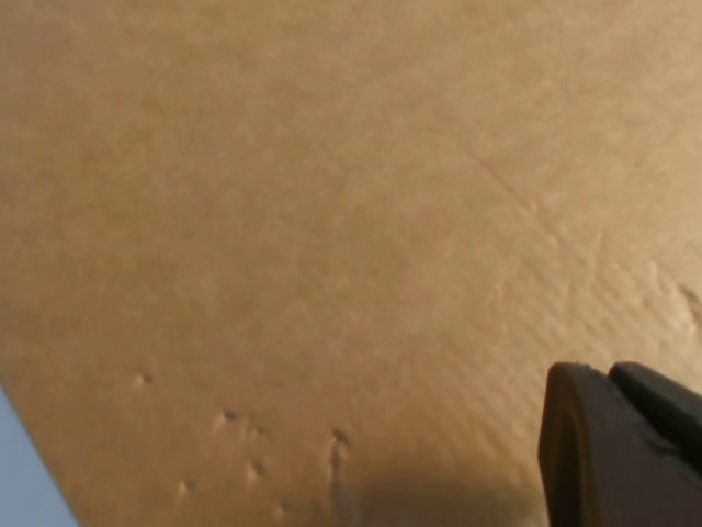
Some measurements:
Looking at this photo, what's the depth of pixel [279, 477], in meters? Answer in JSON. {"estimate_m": 0.125}
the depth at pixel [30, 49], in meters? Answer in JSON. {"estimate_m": 0.173}
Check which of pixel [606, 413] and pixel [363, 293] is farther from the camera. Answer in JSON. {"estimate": "pixel [363, 293]"}
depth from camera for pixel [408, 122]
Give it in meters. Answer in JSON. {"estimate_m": 0.179}
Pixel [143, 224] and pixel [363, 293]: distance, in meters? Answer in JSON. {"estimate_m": 0.052}
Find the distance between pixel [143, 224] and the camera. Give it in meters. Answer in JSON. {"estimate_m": 0.150}
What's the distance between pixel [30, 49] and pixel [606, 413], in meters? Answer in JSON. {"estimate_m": 0.161}
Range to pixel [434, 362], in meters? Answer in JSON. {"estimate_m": 0.142}
